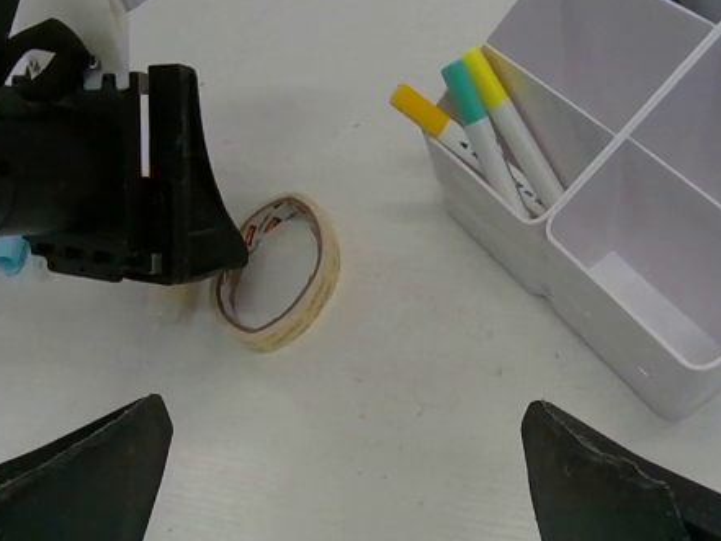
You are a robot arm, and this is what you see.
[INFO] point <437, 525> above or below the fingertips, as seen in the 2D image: below
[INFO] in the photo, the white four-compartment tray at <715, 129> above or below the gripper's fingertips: above
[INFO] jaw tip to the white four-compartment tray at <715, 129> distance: 243 millimeters
